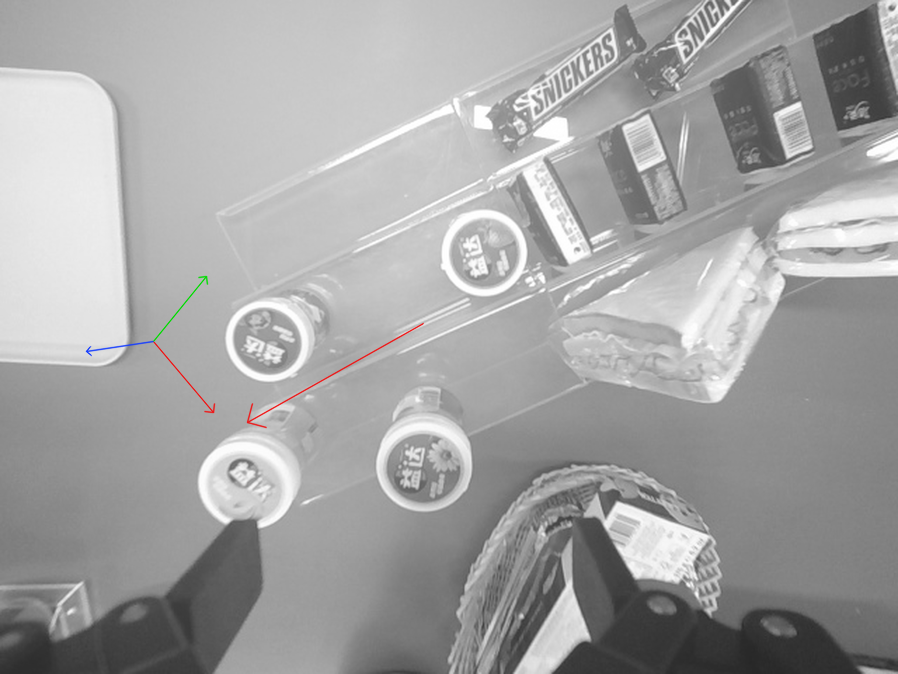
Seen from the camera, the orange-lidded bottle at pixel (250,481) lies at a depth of 30.7 cm.
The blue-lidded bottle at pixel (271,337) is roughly 5.4 cm across.
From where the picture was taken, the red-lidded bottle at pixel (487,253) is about 34.8 cm away.
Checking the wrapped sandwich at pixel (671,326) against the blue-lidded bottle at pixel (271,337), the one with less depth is the wrapped sandwich.
